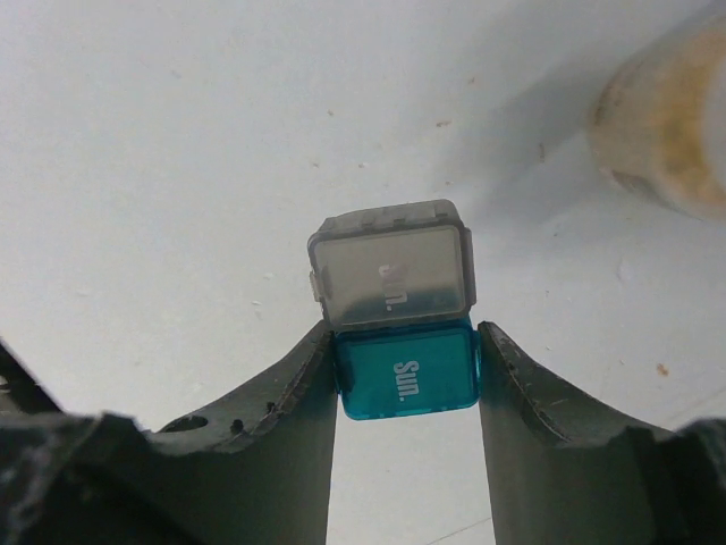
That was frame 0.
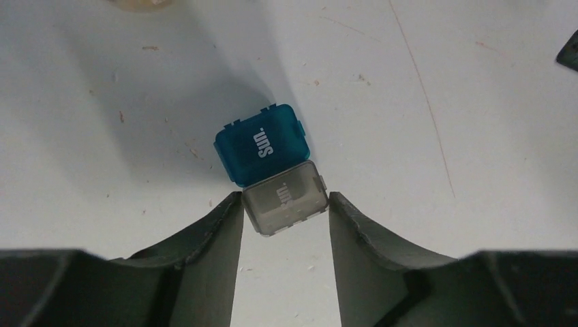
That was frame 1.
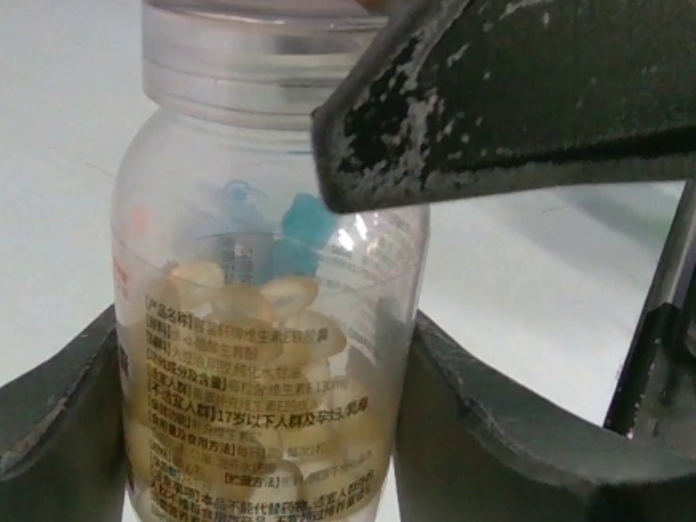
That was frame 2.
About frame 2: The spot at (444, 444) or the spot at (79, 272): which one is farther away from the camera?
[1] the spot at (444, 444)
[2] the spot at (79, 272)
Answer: 2
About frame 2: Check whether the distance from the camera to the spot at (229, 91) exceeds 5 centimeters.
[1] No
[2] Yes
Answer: 2
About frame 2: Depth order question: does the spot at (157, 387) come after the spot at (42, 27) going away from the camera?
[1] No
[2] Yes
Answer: 1
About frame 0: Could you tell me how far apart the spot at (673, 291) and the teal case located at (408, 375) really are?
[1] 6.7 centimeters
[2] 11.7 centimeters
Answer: 2
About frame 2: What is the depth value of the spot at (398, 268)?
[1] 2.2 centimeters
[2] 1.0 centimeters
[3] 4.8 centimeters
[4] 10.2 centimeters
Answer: 4
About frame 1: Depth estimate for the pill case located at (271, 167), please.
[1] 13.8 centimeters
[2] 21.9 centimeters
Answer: 1
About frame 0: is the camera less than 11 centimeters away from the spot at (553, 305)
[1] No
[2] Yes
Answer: 1
